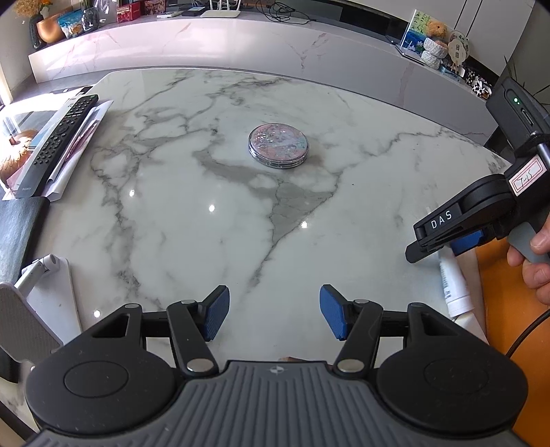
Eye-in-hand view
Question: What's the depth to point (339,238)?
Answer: 23.7 centimetres.

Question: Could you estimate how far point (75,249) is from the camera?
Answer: 19.0 centimetres.

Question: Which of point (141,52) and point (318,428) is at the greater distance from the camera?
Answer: Point (141,52).

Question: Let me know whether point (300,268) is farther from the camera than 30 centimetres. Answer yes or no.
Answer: No.

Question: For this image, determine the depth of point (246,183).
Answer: 25.5 centimetres.

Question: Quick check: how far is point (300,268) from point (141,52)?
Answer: 155.9 centimetres.

